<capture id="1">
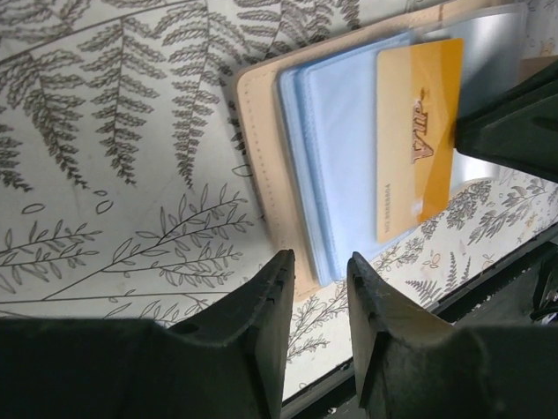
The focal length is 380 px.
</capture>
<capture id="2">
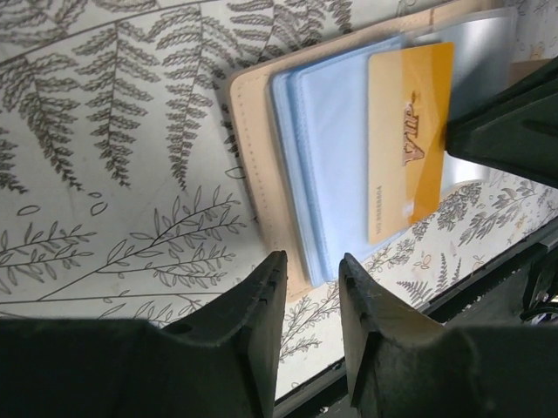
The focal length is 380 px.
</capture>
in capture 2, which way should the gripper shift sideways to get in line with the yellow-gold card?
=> right
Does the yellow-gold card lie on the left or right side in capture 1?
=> right
